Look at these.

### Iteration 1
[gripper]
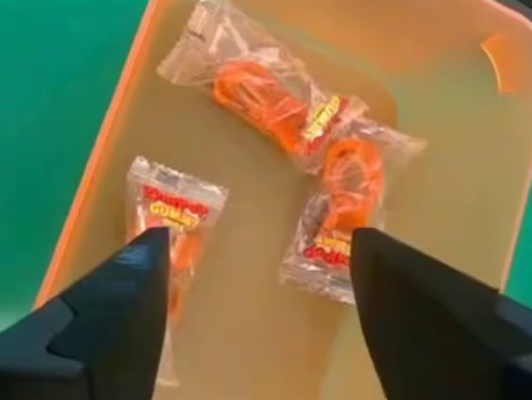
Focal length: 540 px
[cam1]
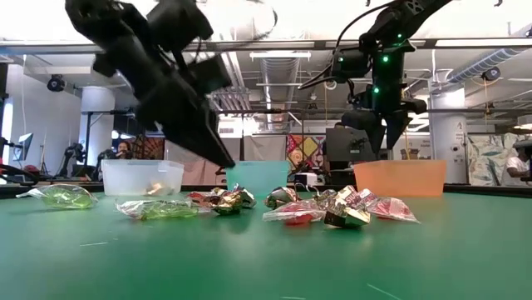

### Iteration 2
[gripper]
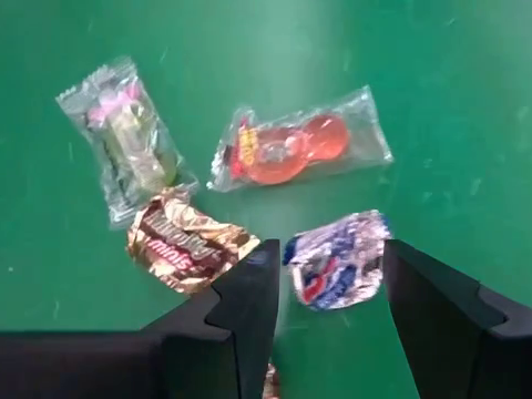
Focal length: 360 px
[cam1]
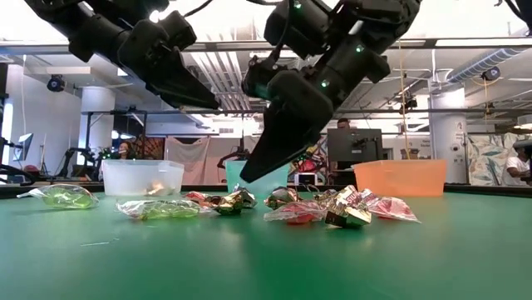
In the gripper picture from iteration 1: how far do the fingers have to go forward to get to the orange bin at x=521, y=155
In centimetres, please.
Around 6.6 cm forward.
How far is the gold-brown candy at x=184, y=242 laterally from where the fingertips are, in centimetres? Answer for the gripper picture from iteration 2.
5.5 cm left, more or less.
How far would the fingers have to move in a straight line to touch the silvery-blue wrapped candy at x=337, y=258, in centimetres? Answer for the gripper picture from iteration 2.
Approximately 1.8 cm.
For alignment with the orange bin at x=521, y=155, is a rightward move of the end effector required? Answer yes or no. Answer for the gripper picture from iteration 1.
yes
